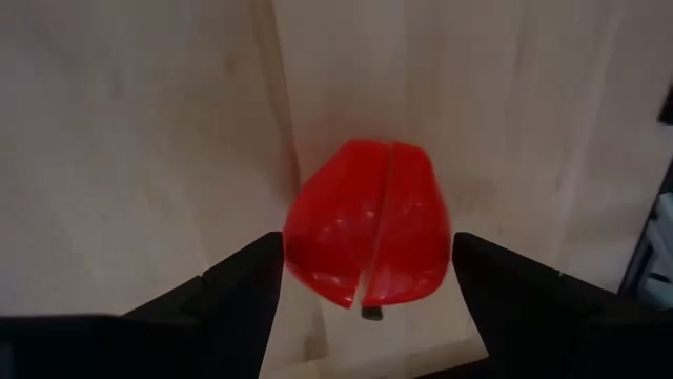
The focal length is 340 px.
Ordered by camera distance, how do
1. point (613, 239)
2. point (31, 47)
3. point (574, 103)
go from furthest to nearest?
point (613, 239), point (574, 103), point (31, 47)

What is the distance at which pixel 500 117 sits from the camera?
15.0 centimetres

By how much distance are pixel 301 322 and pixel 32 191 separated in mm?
127

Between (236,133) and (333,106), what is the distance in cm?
3.8

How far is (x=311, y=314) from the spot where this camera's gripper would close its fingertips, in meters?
0.084

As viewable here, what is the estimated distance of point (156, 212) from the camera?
13.4 centimetres

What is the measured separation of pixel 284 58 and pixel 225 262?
7.4 centimetres

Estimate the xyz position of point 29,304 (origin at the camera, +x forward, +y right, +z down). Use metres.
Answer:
(0.139, -0.127, 0.046)

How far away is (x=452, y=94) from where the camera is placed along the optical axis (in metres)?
0.140

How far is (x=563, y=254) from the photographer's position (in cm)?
20.2

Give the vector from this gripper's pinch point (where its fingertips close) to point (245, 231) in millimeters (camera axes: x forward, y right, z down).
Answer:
(37, -50, -3)

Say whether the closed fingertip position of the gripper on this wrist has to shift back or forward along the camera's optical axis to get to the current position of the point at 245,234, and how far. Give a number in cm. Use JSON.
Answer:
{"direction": "forward", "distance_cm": 3.7}

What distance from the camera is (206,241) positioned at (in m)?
0.144

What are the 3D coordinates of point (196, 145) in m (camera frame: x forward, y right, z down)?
(0.126, -0.053, -0.018)

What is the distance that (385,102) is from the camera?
13.5 cm

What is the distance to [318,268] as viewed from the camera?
10.5 cm

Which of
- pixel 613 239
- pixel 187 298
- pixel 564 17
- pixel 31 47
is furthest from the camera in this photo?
pixel 613 239

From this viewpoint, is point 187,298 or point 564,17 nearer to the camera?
point 187,298

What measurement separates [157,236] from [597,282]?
0.262 metres

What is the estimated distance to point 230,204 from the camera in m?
0.139

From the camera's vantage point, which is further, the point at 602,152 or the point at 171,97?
the point at 602,152

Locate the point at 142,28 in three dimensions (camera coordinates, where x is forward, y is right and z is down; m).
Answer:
(0.106, -0.062, -0.052)

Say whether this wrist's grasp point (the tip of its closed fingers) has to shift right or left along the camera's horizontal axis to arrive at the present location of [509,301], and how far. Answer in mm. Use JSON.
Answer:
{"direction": "right", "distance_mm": 29}

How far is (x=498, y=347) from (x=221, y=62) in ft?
0.390

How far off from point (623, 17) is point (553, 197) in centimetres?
8.5

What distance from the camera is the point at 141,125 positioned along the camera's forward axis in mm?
119
